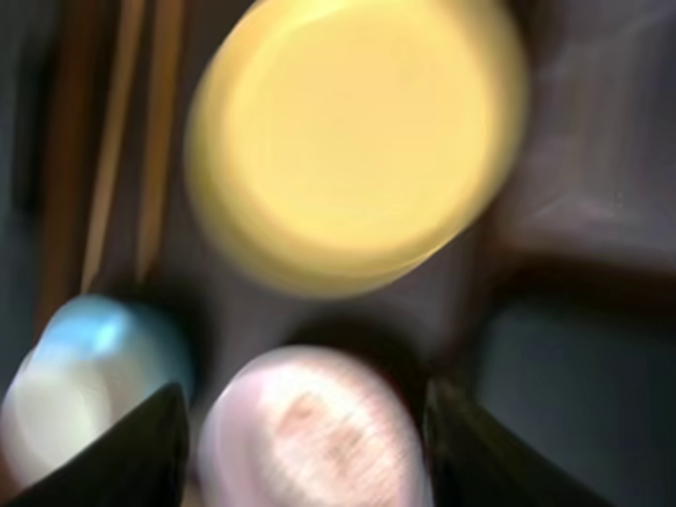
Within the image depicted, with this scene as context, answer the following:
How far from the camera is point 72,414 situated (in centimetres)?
24.6

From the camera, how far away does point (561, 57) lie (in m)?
0.23

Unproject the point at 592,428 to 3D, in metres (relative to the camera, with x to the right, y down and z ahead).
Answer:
(0.128, 0.089, 0.242)

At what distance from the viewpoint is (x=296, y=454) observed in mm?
289

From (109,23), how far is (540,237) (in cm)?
33.7

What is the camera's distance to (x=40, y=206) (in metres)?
0.36

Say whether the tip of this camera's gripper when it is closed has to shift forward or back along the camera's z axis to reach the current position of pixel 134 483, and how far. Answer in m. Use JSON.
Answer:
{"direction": "back", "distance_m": 0.026}

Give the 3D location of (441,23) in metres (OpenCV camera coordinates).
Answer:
(0.055, -0.123, 0.248)

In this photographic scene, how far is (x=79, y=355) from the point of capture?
0.814 feet

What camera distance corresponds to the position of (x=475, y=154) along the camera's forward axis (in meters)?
0.25

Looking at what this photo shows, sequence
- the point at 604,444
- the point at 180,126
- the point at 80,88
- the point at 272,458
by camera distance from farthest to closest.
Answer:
the point at 80,88 → the point at 180,126 → the point at 272,458 → the point at 604,444

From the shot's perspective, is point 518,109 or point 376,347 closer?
point 518,109

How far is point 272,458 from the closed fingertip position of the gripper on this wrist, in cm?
21.6

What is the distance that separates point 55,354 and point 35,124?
210 mm

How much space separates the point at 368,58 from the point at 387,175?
6.9 centimetres

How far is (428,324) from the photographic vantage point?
26.5cm

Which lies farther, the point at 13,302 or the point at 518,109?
the point at 13,302

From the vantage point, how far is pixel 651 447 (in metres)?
0.23

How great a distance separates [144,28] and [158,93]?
50 mm

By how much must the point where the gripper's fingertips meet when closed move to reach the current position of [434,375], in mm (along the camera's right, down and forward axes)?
(63, 35, 171)

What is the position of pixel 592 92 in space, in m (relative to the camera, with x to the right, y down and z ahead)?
(0.122, -0.078, 0.231)

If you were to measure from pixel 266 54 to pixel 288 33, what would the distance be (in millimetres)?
18

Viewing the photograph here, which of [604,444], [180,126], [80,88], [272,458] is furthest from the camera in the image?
[80,88]

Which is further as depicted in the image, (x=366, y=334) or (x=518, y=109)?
(x=366, y=334)

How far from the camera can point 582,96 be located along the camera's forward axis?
23.3cm

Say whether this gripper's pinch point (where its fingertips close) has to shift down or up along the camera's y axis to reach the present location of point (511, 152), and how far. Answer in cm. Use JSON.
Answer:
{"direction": "up", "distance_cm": 8.6}

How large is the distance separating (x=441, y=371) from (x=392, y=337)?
3.3cm
